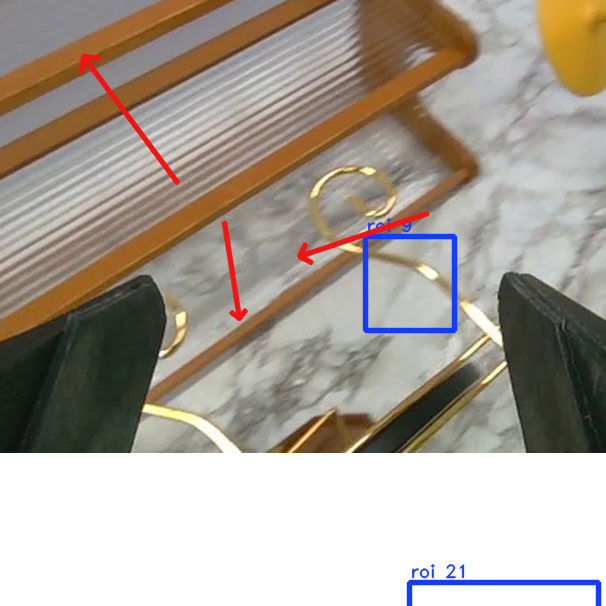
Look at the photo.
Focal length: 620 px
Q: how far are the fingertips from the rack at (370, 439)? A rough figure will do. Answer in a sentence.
The distance from the fingertips to the rack at (370, 439) is 120 millimeters.
